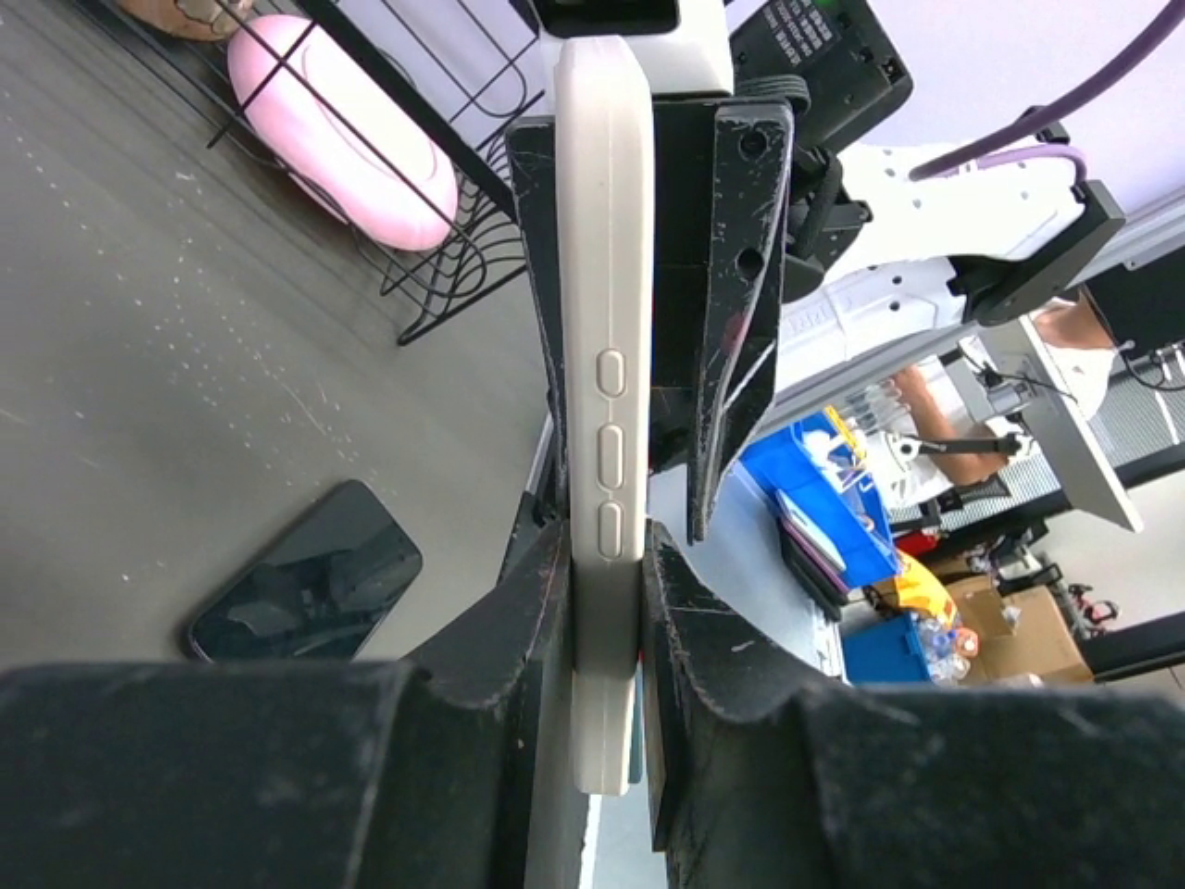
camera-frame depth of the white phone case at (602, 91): 9.2 centimeters
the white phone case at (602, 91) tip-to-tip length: 12.5 centimeters
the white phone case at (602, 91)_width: 1.2 centimeters
